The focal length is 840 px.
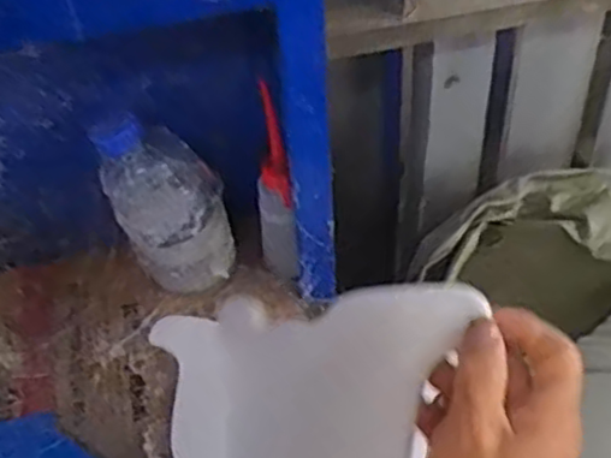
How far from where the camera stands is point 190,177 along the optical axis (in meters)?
0.646

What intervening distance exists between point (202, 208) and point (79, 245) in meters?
0.155

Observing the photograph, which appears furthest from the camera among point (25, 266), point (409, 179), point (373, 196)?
point (373, 196)

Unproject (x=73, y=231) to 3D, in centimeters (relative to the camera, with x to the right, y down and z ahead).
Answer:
(-20.4, 0.2, 73.2)

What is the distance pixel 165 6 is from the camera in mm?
470

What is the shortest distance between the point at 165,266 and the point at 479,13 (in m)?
0.329

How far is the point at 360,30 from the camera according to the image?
2.156 ft

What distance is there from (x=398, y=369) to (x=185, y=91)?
13.18 inches

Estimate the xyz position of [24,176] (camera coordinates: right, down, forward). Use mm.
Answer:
(-230, -43, 677)

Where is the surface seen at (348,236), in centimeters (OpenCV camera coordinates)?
(5.0, 0.8, 97.8)

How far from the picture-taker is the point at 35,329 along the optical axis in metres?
0.702

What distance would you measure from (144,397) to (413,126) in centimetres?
35.1

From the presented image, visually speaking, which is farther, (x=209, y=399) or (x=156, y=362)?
(x=156, y=362)

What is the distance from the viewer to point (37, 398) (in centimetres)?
66.5

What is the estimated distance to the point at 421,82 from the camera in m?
0.768

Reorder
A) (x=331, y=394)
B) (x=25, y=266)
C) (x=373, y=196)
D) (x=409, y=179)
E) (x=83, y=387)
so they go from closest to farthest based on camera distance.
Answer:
(x=331, y=394)
(x=83, y=387)
(x=25, y=266)
(x=409, y=179)
(x=373, y=196)

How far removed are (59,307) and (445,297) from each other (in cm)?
40.2

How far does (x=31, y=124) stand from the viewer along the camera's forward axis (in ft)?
2.126

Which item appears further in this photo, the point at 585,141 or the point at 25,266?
the point at 585,141

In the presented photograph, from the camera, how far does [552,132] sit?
85.3 cm

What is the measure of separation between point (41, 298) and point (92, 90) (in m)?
0.204

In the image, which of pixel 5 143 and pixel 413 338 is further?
pixel 5 143

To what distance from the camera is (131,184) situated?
2.073 feet
